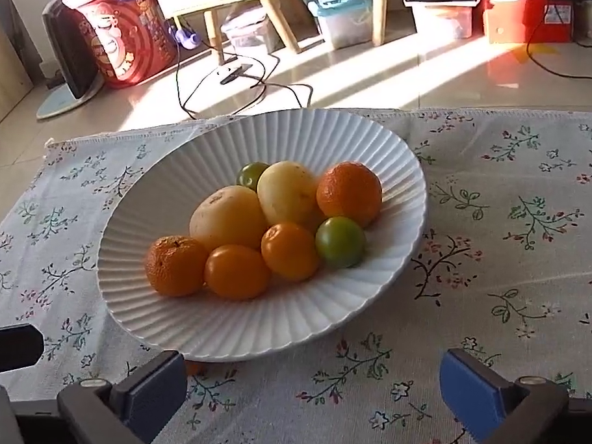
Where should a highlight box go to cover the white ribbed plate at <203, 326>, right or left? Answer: Left.
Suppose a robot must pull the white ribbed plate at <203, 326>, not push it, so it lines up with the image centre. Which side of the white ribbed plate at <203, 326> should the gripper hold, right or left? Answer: Right.
